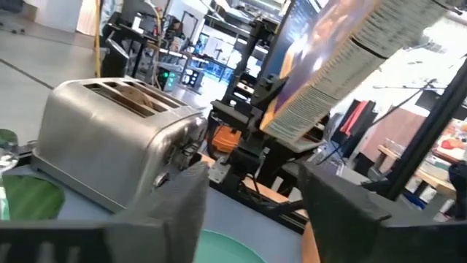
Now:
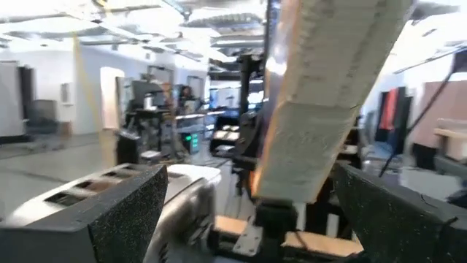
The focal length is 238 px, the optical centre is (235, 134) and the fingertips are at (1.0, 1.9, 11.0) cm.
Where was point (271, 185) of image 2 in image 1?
[274, 126]
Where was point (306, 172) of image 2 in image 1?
[298, 124]
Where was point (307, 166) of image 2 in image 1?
[300, 121]
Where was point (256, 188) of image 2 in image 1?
[264, 125]
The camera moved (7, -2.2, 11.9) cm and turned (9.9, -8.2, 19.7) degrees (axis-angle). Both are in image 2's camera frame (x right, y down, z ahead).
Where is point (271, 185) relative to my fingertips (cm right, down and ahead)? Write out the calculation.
Same point in image 1: (274, 126)
Lens distortion: small
Without the rotation = (274, 126) rotated by (-9.9, 8.2, -19.7) degrees = (312, 148)
Shift in x = 312 - 271 = 41 px
Pixels from centre = 312 - 235 = 77 px
Depth = (focal length * move right - pixels from centre * move ahead) / shift = (238 * 7 - 77 * 11.9) / 41 = (1666 - 916.3) / 41 = 749.7 / 41 = 18.3 cm
Right of the camera = (x - centre x) * depth / focal length = (271 - 235) * 18.3 / 238 = 2.8 cm
Down from the camera = (y - centre y) * depth / focal length = (185 - 134) * 18.3 / 238 = 3.9 cm
Offset = (right, down, depth) - fingertips = (2.8, 3.9, 18.3) - (1.0, 1.9, 11.0) = (1.8, 2.0, 7.3) cm
Is that point where the fingertips would close? no
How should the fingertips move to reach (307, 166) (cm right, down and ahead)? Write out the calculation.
Same point in image 1: (300, 121)
Lens distortion: small
Without the rotation = (300, 121) rotated by (-9.9, 8.2, -19.7) degrees = (336, 134)
Shift in y = 134 - 166 = -32 px
Pixels from centre = 134 - 134 = 0 px
Depth = (focal length * move down - pixels from centre * move ahead) / shift = (238 * (-2.2) - 0 * 11.9) / (-32) = (-523.6 - 0) / (-32) = -523.6 / (-32) = 16.4 cm
Right of the camera = (x - centre x) * depth / focal length = (307 - 235) * 16.4 / 238 = 5.0 cm
Down from the camera = (y - centre y) * depth / focal length = (166 - 134) * 16.4 / 238 = 2.2 cm
Offset = (right, down, depth) - fingertips = (5.0, 2.2, 16.4) - (1.0, 1.9, 11.0) = (4.0, 0.3, 5.4) cm
Is that point where the fingertips would close? no
